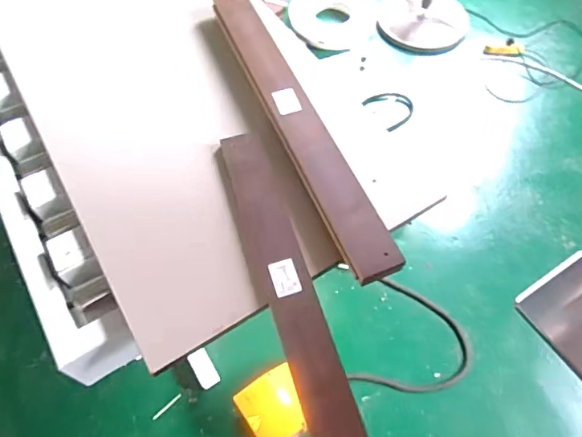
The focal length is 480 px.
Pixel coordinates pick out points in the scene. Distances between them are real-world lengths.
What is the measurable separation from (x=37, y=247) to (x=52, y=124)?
0.262 m

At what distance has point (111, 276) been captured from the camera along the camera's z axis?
2.743 ft

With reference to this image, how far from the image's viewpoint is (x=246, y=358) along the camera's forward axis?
151.7cm

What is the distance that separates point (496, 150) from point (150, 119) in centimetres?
146.1

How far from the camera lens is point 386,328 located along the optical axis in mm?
1568

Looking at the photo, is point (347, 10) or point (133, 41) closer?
point (133, 41)

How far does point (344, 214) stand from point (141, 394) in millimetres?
965

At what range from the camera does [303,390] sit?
0.712 m

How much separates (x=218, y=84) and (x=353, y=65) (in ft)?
3.596

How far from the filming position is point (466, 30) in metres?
2.251

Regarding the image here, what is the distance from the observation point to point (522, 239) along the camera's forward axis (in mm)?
1723

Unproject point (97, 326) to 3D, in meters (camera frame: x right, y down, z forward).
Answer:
(-0.327, 0.182, 0.833)

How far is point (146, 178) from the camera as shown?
0.947m

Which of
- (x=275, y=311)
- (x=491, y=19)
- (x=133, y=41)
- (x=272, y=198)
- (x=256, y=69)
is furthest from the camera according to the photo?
(x=491, y=19)

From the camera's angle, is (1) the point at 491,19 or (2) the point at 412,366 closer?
(2) the point at 412,366

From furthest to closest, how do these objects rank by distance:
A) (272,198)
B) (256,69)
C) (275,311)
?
(256,69) > (272,198) > (275,311)

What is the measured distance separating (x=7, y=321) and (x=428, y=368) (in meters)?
1.340

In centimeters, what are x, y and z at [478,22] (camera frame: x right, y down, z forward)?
(88.5, -92.5, 224.3)

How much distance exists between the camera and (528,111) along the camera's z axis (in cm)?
204.9

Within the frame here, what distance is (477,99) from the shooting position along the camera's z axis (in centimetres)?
212.1

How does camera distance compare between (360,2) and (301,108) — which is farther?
(360,2)

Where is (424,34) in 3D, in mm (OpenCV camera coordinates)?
(629, -866, 2245)

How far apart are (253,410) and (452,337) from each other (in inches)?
26.62
